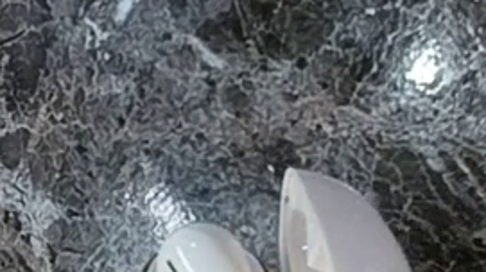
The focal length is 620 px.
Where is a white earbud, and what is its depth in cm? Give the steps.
Position in the image: (201, 263)
Endpoints: (156, 265), (250, 265)
Size in the image = 250 - 156 = 94 px
True size ~ 1.5 cm
Distance from the camera = focal length * true size / size in the image = 620 * 1.5 / 94 = 9.9 cm
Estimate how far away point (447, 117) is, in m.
0.127
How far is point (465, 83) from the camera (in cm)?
12.7
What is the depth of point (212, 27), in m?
0.176
